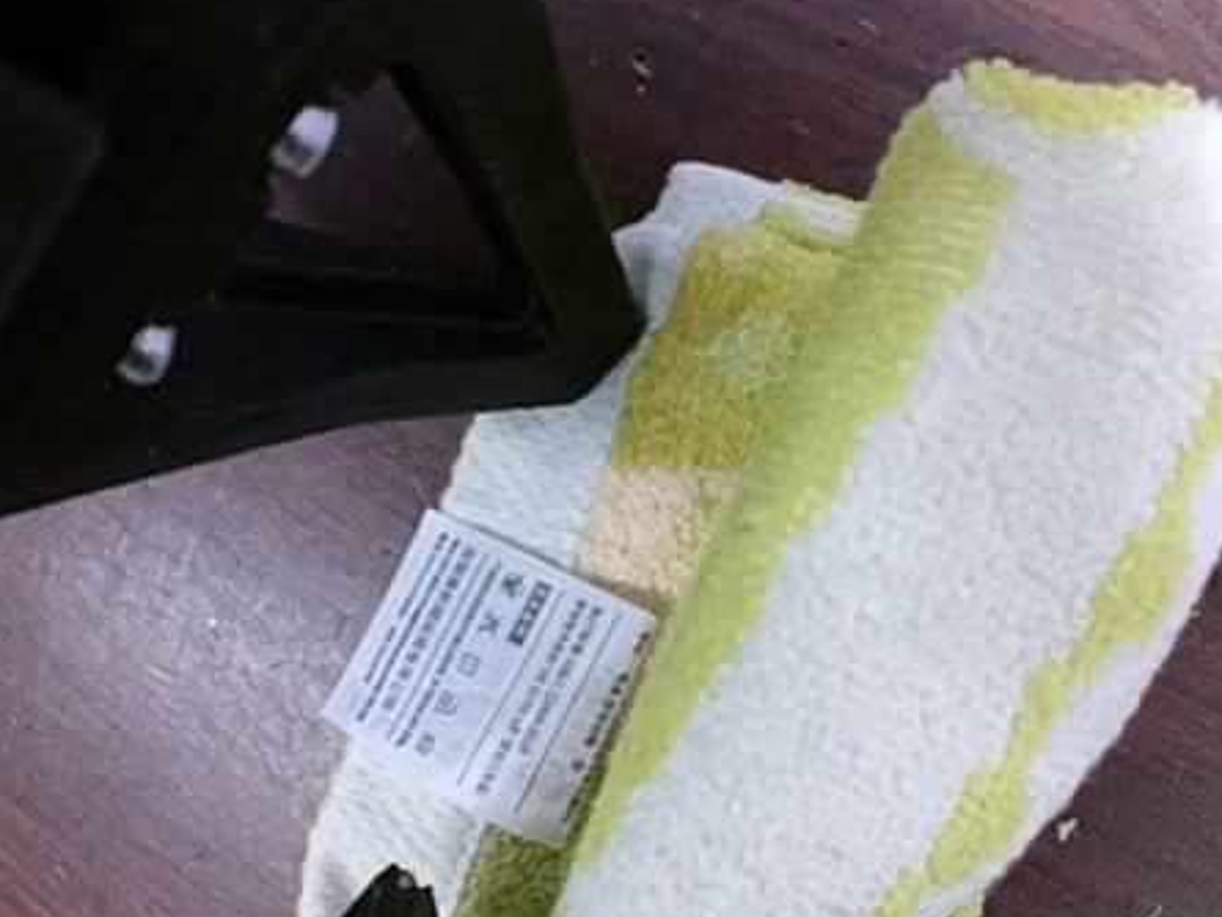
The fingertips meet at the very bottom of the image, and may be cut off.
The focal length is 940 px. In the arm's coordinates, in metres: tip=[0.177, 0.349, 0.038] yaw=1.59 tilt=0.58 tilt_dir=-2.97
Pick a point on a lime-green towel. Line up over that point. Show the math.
Lime-green towel: pixel (939, 505)
Going straight down, the gripper lands at: (639, 915)
Error right in the image ≈ 0.027 m
Error up in the image ≈ 0.043 m
Image right, in the arm's axes = (cos(yaw), sin(yaw)) = (cos(1.59), sin(1.59)) = (-0.019, 1.000)
Image up, in the arm's axes = (-sin(yaw), cos(yaw)) = (-1.000, -0.019)
Move = error right × image right + error up × image up = 0.027 × (-0.019, 1.000) + 0.043 × (-1.000, -0.019) = (-0.044, 0.026) m
Target = tip + move = (0.177, 0.349) + (-0.044, 0.026) = (0.133, 0.375) m
Length of the move = √((-0.044)² + 0.026²) = 0.051 m
Lined up to begin with (within 0.02 m)? 0.051 ≥ 0.02, so no
